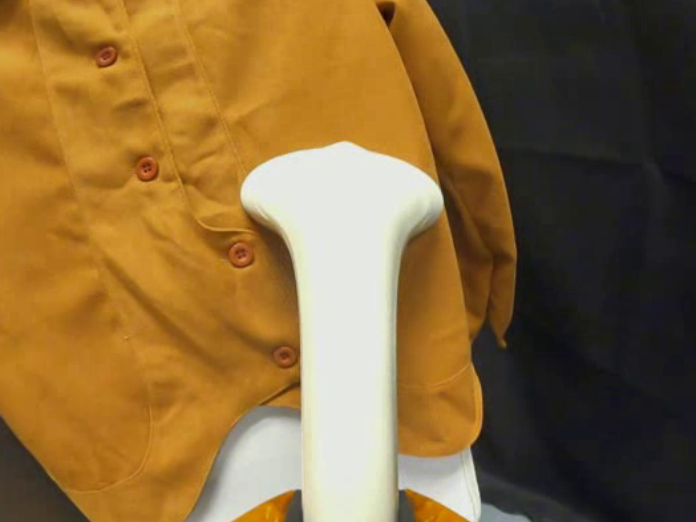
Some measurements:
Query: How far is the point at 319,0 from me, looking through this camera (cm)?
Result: Maybe 26.1 centimetres.
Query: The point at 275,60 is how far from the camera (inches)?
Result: The depth is 10.3 inches.
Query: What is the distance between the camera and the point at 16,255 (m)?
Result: Depth: 0.232 metres.
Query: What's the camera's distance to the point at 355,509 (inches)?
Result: The camera is 4.1 inches from the point at 355,509.
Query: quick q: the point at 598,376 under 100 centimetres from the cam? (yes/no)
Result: yes
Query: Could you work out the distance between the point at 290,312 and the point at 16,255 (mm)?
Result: That's roughly 196 millimetres.
